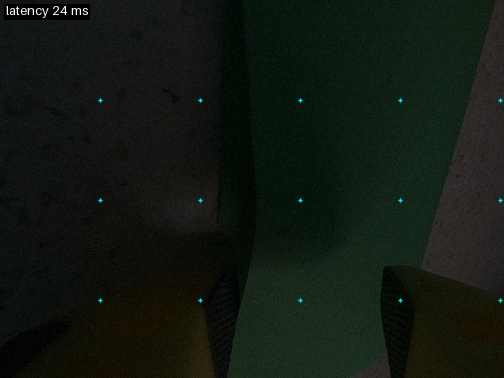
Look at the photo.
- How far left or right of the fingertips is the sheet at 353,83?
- Maybe 0.011 metres to the right.
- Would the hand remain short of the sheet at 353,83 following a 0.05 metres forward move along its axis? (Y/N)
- N
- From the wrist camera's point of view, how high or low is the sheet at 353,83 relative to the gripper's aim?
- Go 0.042 metres up.
